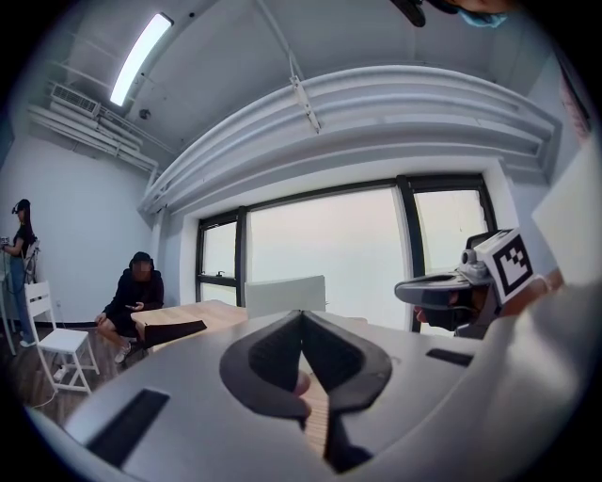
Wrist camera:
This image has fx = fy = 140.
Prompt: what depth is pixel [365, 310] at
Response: Roughly 1.078 m.

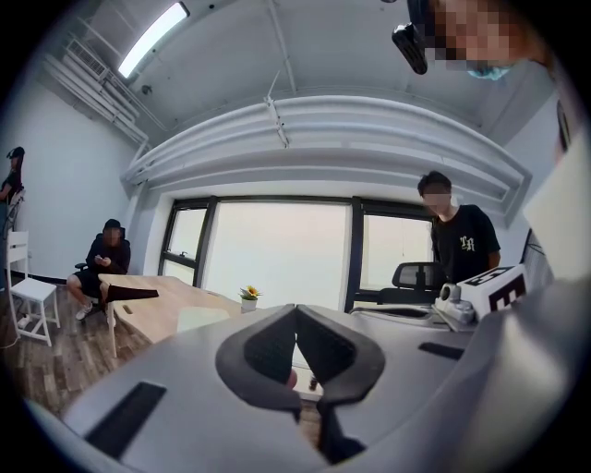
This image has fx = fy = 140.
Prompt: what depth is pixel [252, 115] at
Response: Roughly 0.753 m.

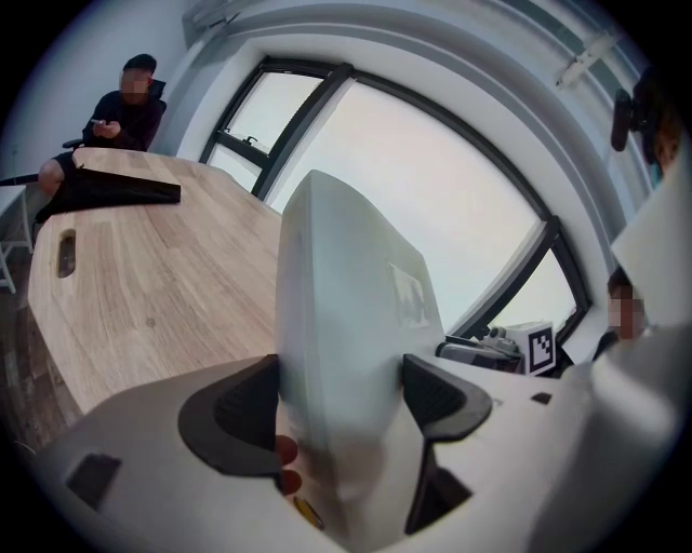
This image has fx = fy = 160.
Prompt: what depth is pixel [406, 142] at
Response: Roughly 0.785 m.

